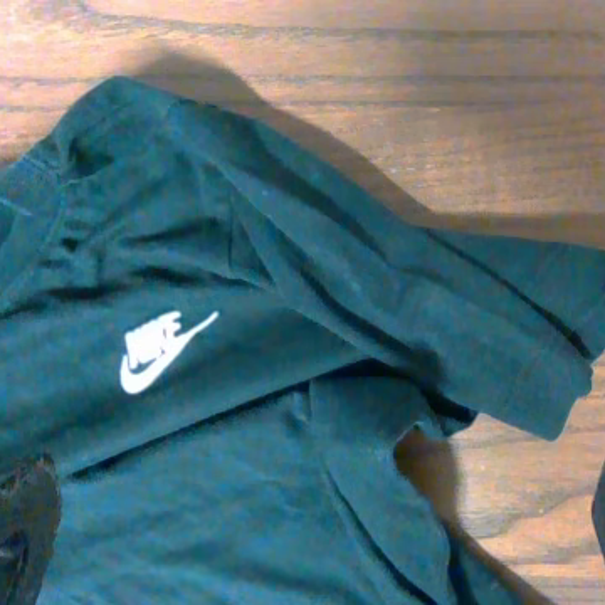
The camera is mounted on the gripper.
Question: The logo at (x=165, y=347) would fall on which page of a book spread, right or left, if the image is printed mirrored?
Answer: Right

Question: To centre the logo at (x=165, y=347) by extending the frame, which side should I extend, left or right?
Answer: Left

